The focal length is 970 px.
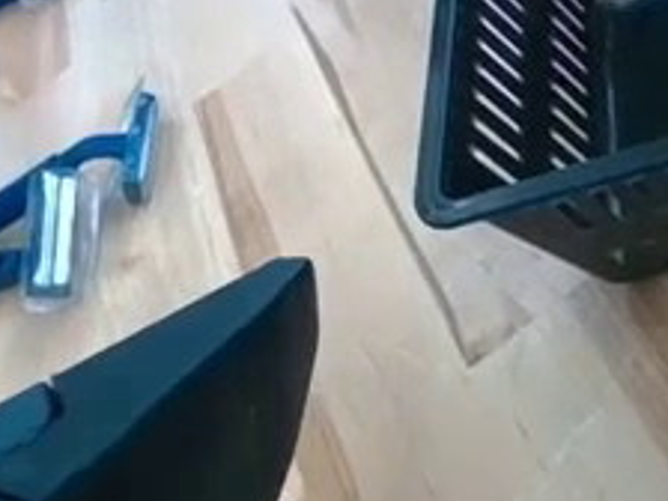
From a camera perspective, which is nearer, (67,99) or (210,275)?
(210,275)

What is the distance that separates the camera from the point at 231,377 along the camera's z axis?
0.09 meters

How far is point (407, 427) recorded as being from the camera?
0.21 metres

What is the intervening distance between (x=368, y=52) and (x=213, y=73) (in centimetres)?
6.7

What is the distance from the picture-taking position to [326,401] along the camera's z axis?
0.23 metres

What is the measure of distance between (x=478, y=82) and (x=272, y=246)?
4.11 inches

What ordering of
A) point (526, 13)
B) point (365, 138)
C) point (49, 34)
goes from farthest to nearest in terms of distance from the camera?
point (49, 34)
point (365, 138)
point (526, 13)

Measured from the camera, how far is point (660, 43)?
0.22 metres

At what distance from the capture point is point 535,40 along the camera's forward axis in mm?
203

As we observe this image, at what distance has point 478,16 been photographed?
0.19m

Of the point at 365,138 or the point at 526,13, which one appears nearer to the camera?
the point at 526,13

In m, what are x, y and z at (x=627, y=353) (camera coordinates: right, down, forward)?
(0.058, 0.021, 0.188)

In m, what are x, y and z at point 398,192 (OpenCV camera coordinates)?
(0.017, -0.015, 0.253)

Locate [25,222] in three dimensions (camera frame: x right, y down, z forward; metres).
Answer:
(-0.097, -0.011, 0.346)

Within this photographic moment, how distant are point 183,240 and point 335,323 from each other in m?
0.07

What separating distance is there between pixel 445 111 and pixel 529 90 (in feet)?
0.11

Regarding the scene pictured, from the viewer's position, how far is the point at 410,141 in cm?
26.0

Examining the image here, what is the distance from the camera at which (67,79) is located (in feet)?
1.31

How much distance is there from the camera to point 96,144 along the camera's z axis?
1.072 ft

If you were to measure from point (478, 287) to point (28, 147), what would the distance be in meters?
0.22

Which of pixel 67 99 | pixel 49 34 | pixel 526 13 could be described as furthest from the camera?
pixel 49 34

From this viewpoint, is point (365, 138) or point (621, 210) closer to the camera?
point (621, 210)

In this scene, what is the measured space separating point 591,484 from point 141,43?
0.862 ft
